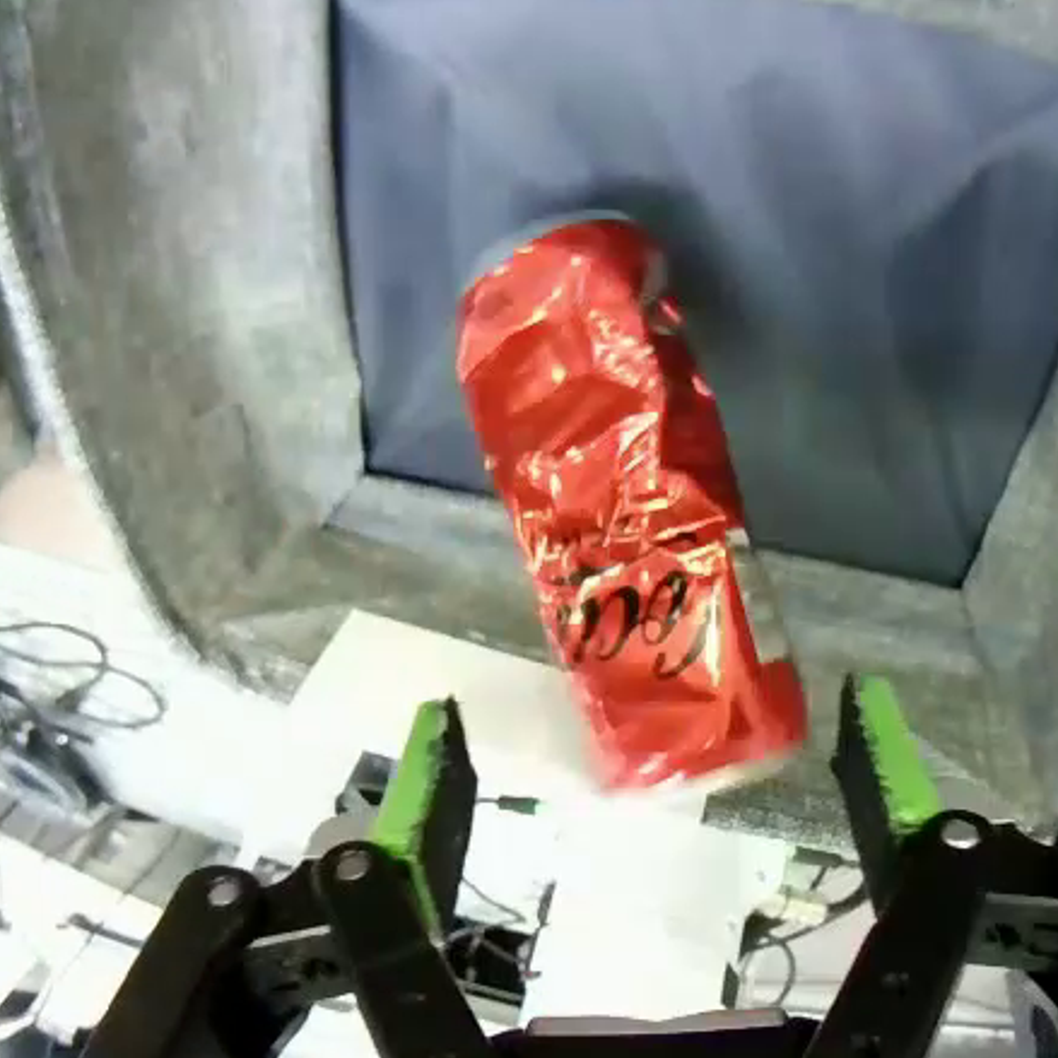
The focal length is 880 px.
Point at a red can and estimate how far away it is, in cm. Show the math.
Pixel: (630, 509)
Opposite edges: (538, 237), (708, 777)
Size in pixels = √((708 − 538)² + (777 − 237)²) = 566 px
Actual size ≈ 13.4 cm
Depth = focal length × actual size ÷ size in pixels = 880 × 13.4 ÷ 566 = 20.8 cm
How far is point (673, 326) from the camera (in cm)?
20.6
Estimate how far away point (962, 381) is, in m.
0.223
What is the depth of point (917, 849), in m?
0.101
